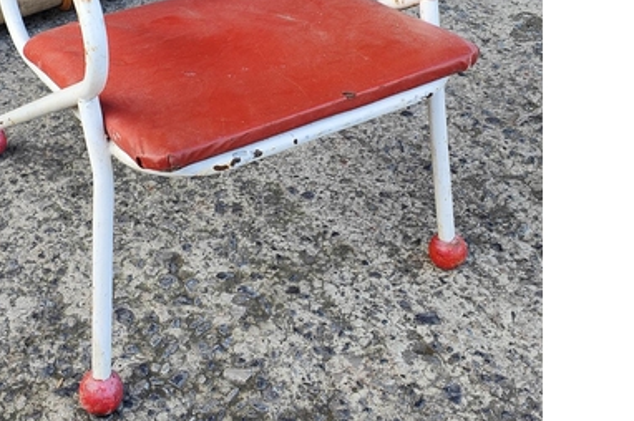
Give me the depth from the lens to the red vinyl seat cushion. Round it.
1.21 m
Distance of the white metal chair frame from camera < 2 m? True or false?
True
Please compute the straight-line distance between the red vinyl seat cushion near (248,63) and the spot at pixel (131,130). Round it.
0.13 m
